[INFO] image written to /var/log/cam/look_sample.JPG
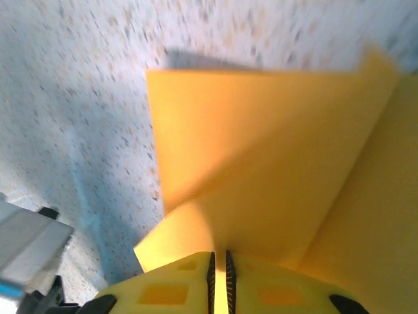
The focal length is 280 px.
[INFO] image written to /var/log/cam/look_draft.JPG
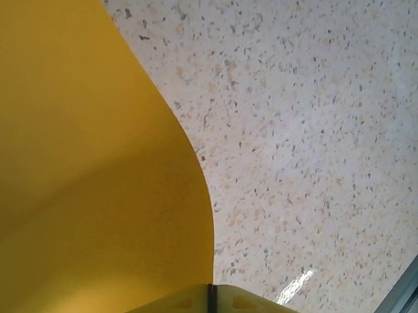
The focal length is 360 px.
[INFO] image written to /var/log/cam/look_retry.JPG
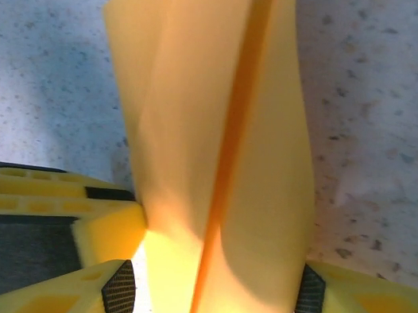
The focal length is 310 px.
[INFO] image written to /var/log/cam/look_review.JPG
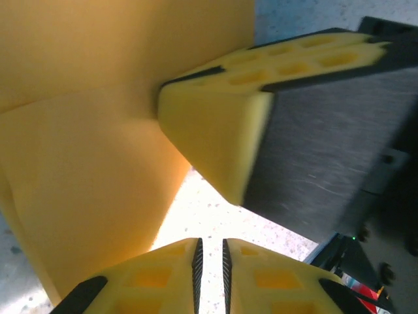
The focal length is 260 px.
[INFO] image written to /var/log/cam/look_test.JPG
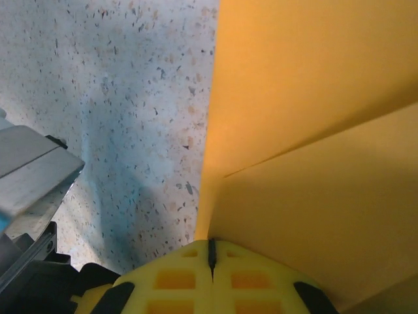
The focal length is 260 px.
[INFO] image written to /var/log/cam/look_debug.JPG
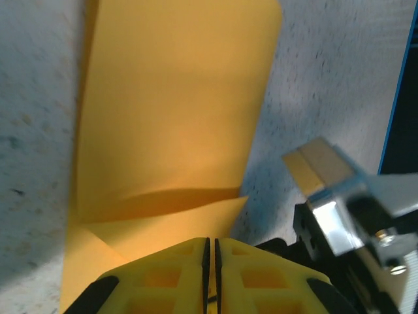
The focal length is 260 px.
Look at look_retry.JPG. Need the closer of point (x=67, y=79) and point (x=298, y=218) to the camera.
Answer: point (x=298, y=218)
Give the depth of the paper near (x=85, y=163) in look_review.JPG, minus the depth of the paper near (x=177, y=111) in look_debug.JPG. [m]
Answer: -0.035 metres
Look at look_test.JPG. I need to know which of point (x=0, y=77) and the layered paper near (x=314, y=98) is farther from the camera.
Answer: point (x=0, y=77)
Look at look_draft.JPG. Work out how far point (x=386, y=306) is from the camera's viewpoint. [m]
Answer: 0.261 metres
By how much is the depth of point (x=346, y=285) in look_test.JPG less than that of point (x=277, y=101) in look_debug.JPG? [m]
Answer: 0.113 metres
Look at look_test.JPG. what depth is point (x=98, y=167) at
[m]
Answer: 0.151 metres
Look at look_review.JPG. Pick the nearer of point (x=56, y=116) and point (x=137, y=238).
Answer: point (x=56, y=116)
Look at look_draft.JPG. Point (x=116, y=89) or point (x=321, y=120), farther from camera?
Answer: point (x=321, y=120)
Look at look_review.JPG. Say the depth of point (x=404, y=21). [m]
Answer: 0.233 metres
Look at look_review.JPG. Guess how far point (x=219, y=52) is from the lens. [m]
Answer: 0.098 metres
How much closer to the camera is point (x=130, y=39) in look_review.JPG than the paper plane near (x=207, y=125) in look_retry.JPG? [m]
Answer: 0.024 metres
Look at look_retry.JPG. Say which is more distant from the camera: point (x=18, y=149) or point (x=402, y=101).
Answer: point (x=18, y=149)
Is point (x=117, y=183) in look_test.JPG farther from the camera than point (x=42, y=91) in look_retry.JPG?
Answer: no
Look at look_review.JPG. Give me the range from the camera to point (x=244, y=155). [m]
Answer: 0.065 metres
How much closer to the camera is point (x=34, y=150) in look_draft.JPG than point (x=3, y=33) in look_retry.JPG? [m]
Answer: 0.071 metres
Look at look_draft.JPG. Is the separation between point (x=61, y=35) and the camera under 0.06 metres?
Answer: no
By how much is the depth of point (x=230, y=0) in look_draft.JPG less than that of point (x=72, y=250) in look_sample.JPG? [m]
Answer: 0.065 metres
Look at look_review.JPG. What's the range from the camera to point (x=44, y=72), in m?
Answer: 0.062 metres
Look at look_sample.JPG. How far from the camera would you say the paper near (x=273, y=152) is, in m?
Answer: 0.072 metres
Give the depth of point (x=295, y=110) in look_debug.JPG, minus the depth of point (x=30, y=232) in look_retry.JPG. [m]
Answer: 0.108 metres
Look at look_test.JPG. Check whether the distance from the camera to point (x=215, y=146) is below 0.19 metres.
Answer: yes
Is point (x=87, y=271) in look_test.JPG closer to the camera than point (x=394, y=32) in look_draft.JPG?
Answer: yes
